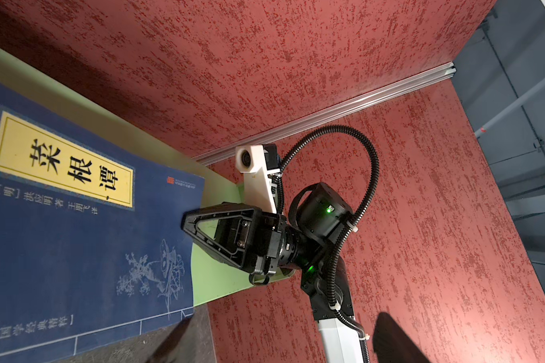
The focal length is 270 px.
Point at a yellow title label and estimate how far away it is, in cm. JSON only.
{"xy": [35, 154], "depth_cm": 15.9}
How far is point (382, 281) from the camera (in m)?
0.814
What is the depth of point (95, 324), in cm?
17.5
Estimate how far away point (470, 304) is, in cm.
75.5
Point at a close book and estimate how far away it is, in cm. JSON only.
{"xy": [51, 248], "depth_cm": 15.7}
